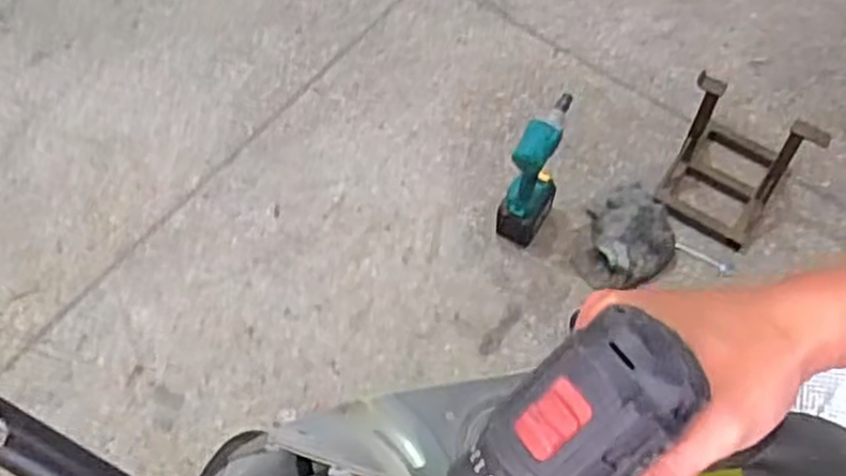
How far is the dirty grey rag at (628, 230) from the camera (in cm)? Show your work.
Edges: (628, 184), (628, 289)
Physical size ≈ 20.9 cm
Size in pixels = 289 − 184 = 105 px
Focal length ≈ 840 px
Depth = focal length × physical size / size in pixels = 840 × 20.9 / 105 = 167.2 cm
